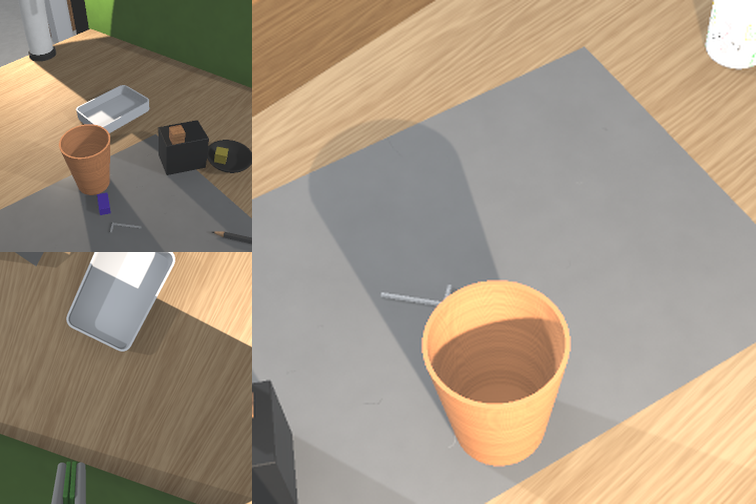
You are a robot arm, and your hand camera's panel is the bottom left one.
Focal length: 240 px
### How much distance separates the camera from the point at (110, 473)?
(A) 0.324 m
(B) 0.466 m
B

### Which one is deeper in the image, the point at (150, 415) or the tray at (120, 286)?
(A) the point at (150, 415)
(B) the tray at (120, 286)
A

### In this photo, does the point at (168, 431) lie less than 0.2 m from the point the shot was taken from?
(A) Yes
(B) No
B

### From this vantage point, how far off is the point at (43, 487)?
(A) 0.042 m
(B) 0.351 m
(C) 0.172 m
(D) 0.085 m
B

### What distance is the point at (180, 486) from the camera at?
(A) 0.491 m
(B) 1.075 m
A

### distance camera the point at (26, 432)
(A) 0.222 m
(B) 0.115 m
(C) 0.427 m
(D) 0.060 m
C

